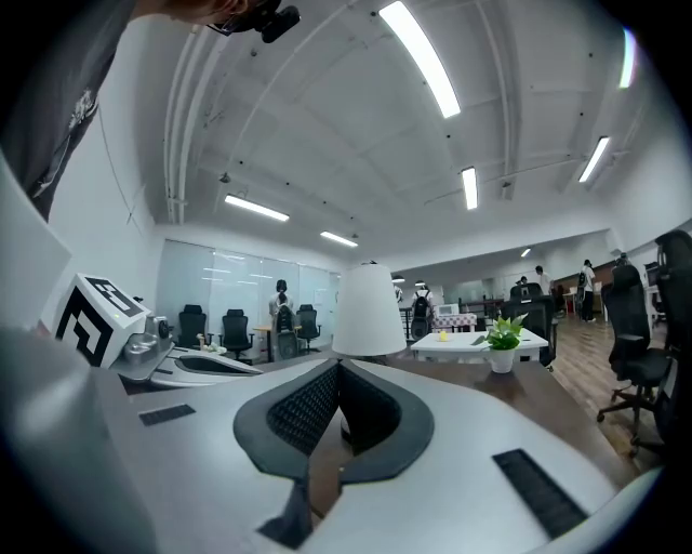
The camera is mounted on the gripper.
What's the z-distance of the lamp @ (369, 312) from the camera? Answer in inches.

11.6 inches

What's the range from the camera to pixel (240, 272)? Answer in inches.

131.1 inches

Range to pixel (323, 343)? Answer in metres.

4.281 metres

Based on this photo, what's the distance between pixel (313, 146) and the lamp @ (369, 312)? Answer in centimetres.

313.1 centimetres

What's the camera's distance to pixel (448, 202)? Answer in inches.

142.2 inches

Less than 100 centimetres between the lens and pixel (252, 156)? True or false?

false

